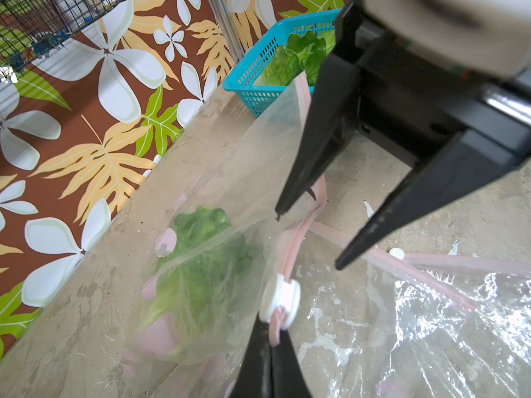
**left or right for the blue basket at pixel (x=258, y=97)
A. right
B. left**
B

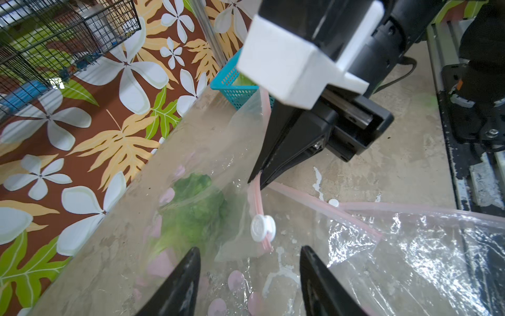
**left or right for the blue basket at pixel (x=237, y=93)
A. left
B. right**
A

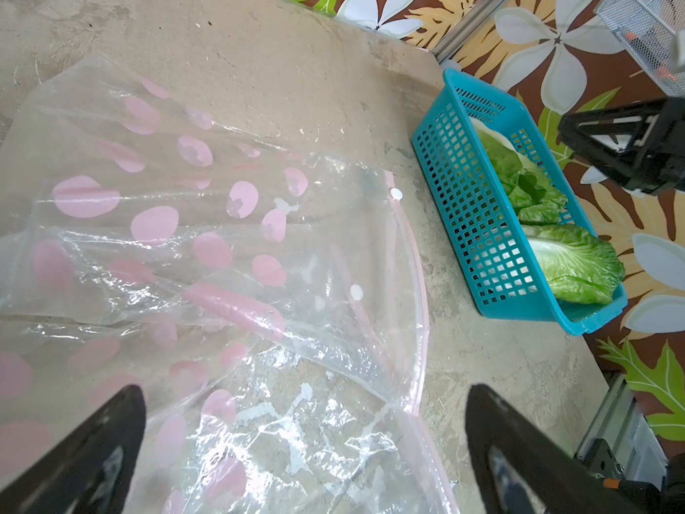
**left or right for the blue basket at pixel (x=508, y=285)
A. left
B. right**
B

